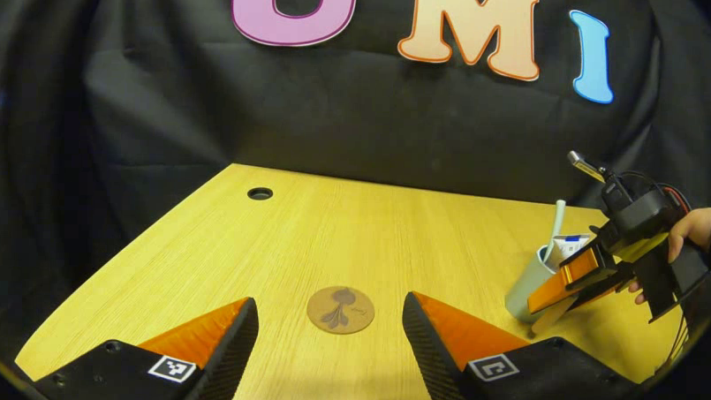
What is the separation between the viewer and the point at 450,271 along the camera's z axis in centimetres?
39.9

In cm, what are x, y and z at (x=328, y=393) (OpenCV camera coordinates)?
(-2.0, 20.7, 20.6)

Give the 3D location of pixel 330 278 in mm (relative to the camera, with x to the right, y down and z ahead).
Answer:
(-31, 118, 358)

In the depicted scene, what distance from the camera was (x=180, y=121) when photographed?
543mm

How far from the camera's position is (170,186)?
0.616 m

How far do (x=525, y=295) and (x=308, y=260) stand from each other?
0.979ft

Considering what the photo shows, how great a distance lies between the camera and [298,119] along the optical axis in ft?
1.870

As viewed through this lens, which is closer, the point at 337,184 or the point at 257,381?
the point at 257,381

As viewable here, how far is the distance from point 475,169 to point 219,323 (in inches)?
25.14

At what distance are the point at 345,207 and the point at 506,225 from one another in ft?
1.164

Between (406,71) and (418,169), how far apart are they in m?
0.247

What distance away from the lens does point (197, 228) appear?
0.401 m

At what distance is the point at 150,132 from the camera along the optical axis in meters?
0.533

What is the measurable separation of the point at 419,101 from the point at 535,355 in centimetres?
55.9

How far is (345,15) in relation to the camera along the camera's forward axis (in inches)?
17.18

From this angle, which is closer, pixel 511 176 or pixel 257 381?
pixel 257 381

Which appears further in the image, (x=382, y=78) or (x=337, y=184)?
(x=337, y=184)

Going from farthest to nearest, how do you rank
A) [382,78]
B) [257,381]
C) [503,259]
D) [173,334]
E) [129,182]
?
[129,182], [382,78], [503,259], [257,381], [173,334]

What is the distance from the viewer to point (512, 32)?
43.6cm

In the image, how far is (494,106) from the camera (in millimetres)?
538

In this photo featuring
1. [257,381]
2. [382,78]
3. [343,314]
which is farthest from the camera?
[382,78]

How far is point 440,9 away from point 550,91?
0.334 meters

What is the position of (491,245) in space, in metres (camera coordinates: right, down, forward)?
(0.258, 0.102, 0.487)
